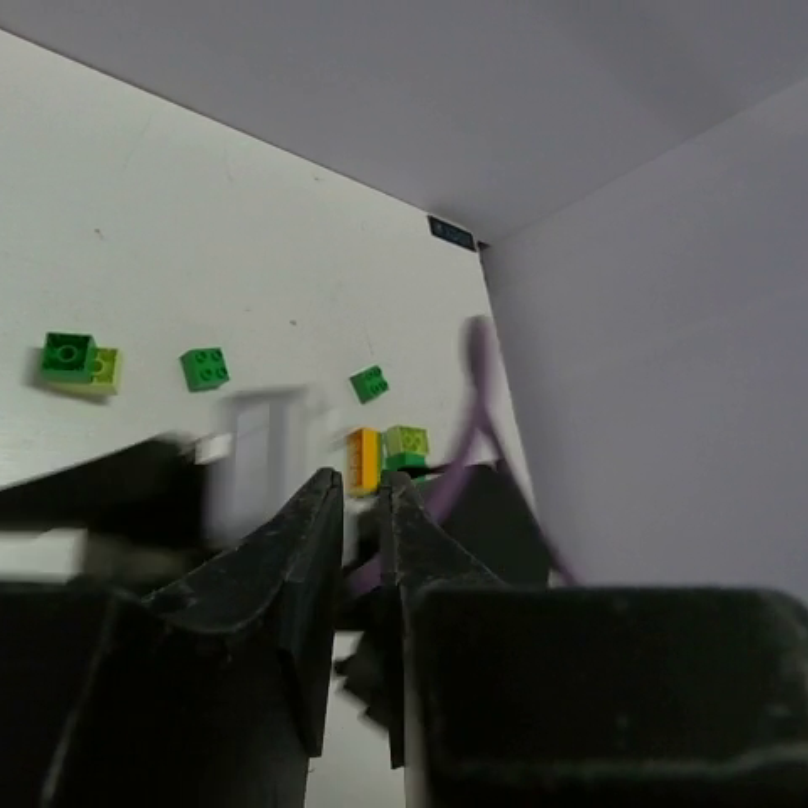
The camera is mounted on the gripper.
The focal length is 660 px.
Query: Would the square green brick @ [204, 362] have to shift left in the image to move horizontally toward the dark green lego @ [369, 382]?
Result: no
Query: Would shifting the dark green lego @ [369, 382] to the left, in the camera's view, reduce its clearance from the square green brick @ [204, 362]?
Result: yes
